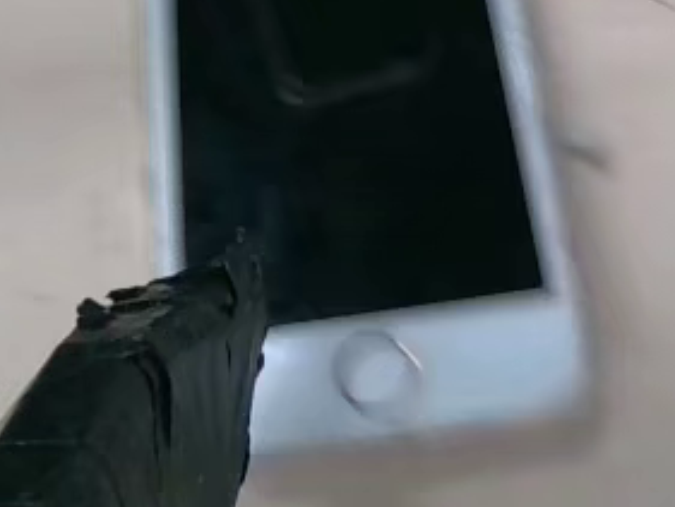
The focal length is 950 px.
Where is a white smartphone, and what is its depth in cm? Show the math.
Location: (347, 104)
Endpoints: (153, 115), (534, 66)
Size in the image = sqrt((534 - 153)^2 + (115 - 66)^2) = 384 px
True size: about 5.9 cm
Depth = focal length * true size / size in the image = 950 * 5.9 / 384 = 14.6 cm
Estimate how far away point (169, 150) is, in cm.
14.1
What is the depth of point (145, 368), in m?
0.072
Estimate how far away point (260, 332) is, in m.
0.104
